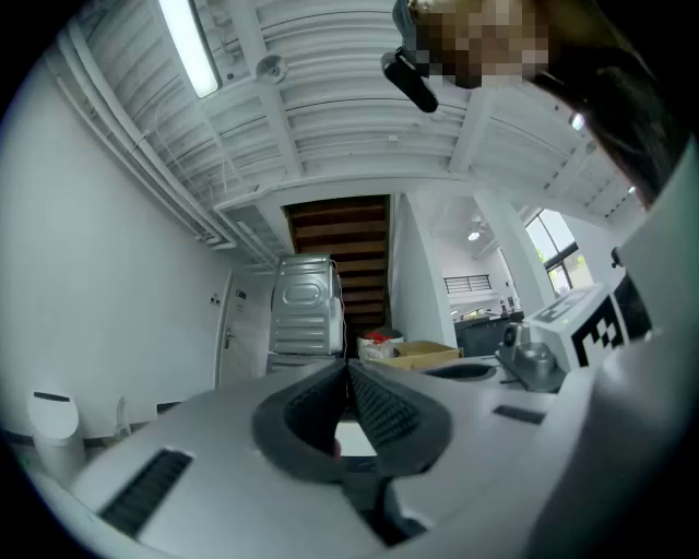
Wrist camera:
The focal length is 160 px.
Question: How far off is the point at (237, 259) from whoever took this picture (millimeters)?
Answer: around 2591 millimeters

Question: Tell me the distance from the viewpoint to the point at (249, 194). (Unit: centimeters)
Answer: around 139.8 centimeters

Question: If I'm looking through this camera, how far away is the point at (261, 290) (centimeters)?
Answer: around 324.6 centimeters

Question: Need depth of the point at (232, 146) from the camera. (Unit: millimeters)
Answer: around 1126 millimeters

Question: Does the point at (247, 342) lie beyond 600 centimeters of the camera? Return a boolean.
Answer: false

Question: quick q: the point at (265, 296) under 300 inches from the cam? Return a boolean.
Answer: true

